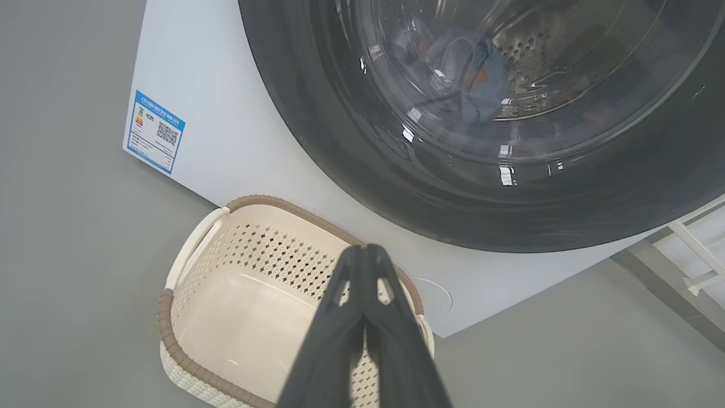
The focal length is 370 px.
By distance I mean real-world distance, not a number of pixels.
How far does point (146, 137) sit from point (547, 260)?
0.534 metres

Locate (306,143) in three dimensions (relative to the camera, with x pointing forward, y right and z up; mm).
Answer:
(379, -57, 63)

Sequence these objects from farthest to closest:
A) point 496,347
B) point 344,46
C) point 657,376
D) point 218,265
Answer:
1. point 657,376
2. point 496,347
3. point 218,265
4. point 344,46

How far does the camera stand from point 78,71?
21.63 inches

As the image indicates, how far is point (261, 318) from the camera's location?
19.85 inches

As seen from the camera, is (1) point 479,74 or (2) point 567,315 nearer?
(1) point 479,74

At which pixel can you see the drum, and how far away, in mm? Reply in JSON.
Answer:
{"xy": [464, 74], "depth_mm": 400}

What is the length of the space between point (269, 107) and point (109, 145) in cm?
27.5

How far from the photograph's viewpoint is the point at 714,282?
1.270m

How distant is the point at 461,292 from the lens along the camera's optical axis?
1.753 feet

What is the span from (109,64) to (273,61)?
0.420 metres

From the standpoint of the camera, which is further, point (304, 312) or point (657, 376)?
point (657, 376)

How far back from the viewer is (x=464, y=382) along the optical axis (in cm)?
61.1

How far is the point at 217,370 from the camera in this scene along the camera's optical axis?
0.436 meters

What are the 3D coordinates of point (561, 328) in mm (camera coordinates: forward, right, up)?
(852, 468, -293)

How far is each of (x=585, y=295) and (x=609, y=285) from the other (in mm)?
190

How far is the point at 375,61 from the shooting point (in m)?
0.360

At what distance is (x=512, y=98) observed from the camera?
39.9 centimetres
